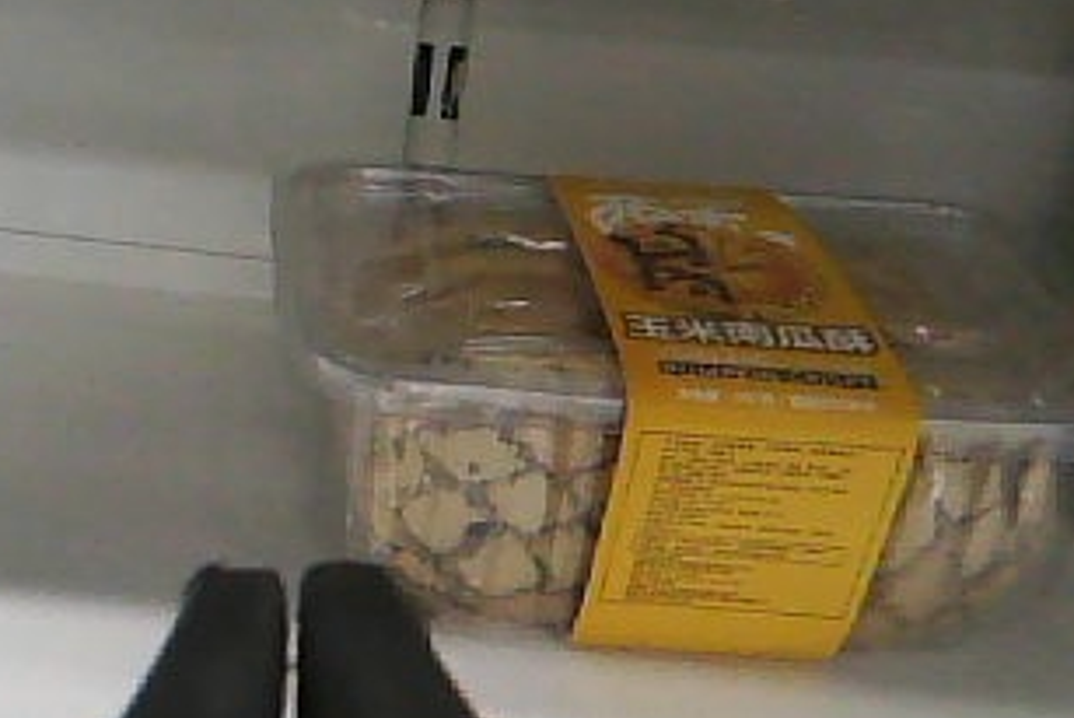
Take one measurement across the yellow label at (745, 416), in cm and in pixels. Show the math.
True size ≈ 7.3 cm
Edge pixels: (622, 421), (923, 409)
Size in pixels = √((923 − 622)² + (421 − 409)²) = 301 px
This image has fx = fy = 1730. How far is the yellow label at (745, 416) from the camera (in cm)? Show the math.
Distance from the camera = focal length × true size ÷ size in pixels = 1730 × 7.3 ÷ 301 = 42.0 cm
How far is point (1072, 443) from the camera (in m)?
0.436
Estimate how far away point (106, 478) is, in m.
0.540
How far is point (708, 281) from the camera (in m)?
0.483
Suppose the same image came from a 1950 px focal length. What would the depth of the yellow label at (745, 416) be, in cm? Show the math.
Distance from the camera = focal length × true size ÷ size in pixels = 1950 × 7.3 ÷ 301 = 47.3 cm
